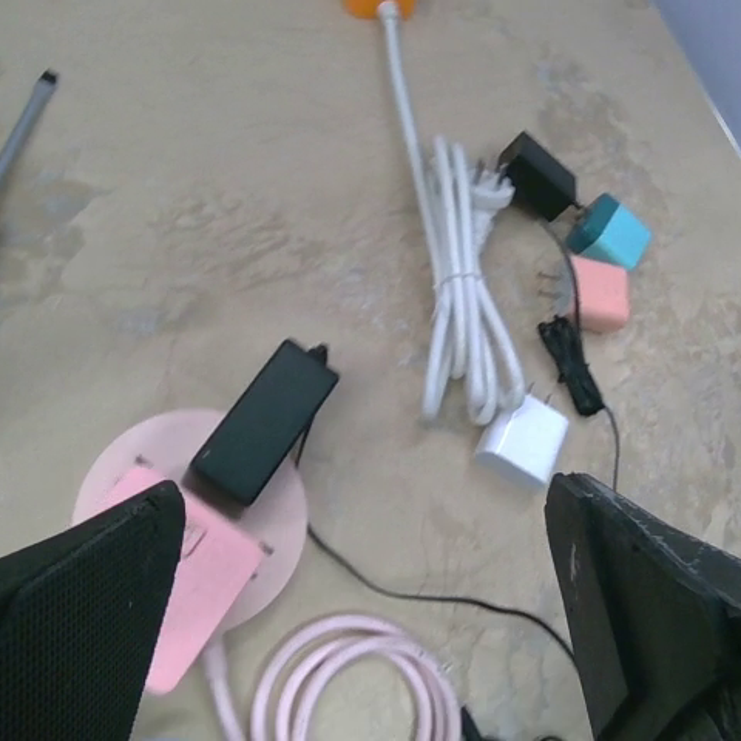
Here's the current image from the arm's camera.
Reading the image from its left edge, does the white plug at (522, 440) come later than the black adapter plug at (267, 420)?
Yes

Suppose I rotate this shot 90° clockwise to make it portrait. Will the white plug at (522, 440) sit lower or higher in the frame than the black adapter plug at (267, 420)?
Lower

